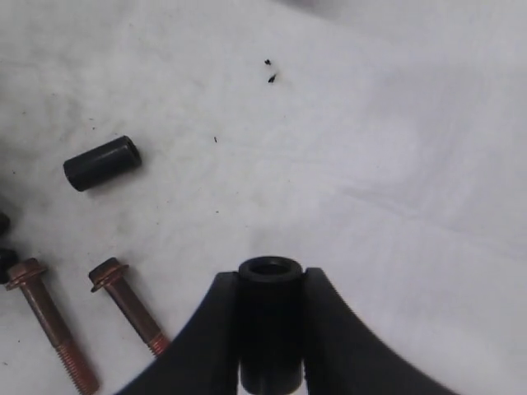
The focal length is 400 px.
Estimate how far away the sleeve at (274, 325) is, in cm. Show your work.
True size ≈ 1.6 cm
Endpoints: (239, 325), (302, 326)
Apparent size = √((302 - 239)² + (326 - 325)²) = 63 px
Depth = focal length × true size / apparent size = 400 × 1.6 / 63 = 10.2 cm
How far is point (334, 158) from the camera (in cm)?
21.5
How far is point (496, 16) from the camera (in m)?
0.223
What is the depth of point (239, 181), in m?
0.213
